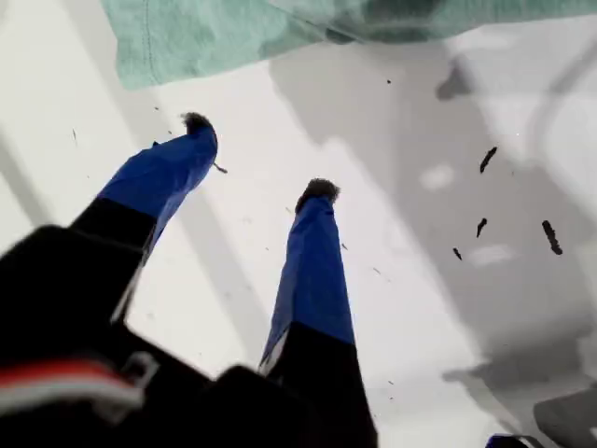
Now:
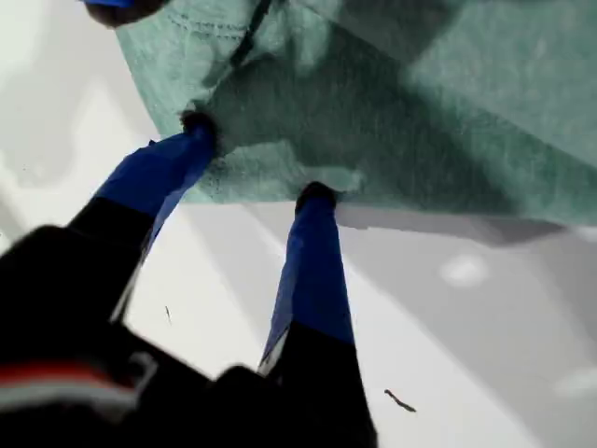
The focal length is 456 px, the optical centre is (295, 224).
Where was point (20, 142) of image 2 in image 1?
out of view
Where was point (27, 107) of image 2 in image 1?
out of view
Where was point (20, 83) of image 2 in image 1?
out of view
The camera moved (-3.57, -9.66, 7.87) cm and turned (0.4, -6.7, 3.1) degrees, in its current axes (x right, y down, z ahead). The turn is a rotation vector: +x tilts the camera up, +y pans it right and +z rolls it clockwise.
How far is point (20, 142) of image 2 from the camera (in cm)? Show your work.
Same point in image 1: out of view, so can't triangulate
Estimated depth ~ 23.3 cm
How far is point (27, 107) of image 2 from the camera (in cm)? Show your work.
Same point in image 1: out of view, so can't triangulate
Estimated depth ~ 21.7 cm
